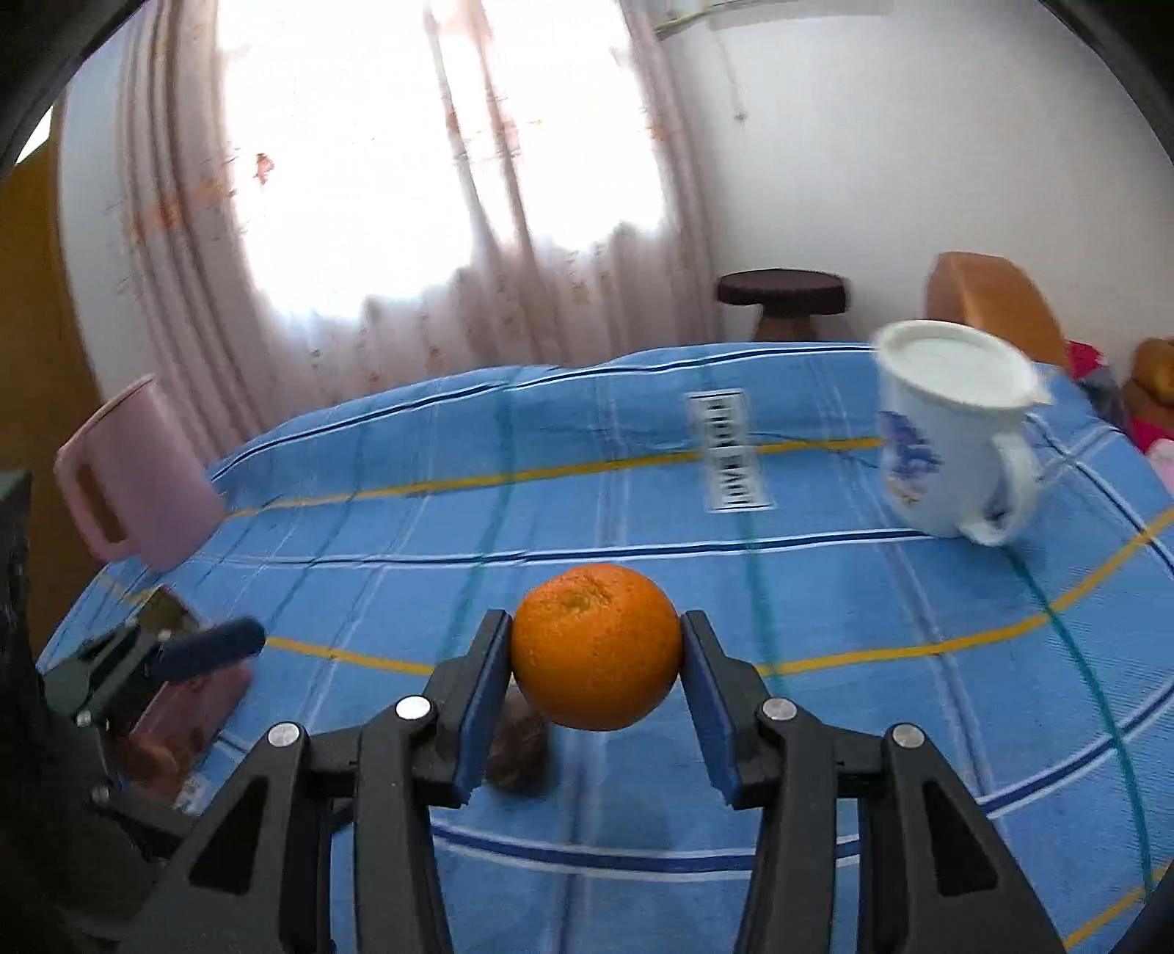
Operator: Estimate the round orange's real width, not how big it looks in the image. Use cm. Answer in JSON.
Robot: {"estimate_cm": 4.3}
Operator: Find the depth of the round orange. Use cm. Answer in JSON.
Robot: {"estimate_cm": 10.1}
